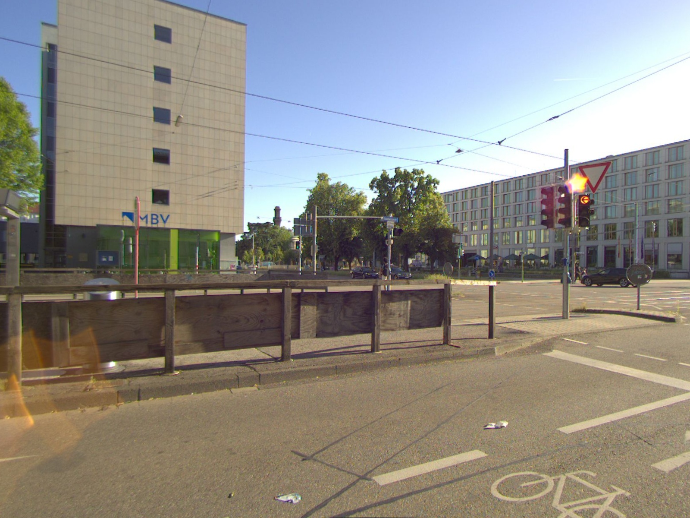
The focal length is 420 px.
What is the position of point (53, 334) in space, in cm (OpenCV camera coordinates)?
(-308, 77, 472)

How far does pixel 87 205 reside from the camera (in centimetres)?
3463

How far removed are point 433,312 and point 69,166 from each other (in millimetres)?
35999

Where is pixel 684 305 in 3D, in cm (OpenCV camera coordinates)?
(1196, 159, 1417)

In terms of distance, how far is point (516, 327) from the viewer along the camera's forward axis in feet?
30.2

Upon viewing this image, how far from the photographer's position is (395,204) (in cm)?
6651

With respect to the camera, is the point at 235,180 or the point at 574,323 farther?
the point at 235,180

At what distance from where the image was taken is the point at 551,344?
7.55m

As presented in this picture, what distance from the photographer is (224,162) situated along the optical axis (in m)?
39.2

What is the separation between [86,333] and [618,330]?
964 centimetres

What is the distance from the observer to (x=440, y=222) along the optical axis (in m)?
57.4

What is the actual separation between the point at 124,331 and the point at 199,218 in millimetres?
35010

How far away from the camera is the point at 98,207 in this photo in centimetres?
3495

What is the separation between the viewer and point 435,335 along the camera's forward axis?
7.72 m

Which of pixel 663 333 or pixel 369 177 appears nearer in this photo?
pixel 663 333

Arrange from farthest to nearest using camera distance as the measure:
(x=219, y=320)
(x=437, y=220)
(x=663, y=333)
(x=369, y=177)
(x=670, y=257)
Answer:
(x=670, y=257), (x=369, y=177), (x=437, y=220), (x=663, y=333), (x=219, y=320)

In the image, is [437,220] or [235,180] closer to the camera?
[235,180]

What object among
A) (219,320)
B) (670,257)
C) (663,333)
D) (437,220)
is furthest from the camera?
(670,257)

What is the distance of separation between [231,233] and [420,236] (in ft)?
94.3

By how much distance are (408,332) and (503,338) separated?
70.0 inches

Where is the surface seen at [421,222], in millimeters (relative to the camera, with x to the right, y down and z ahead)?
(10645, -4760, 58098)

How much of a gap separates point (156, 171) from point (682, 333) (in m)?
37.3

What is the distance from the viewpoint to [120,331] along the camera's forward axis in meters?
5.00
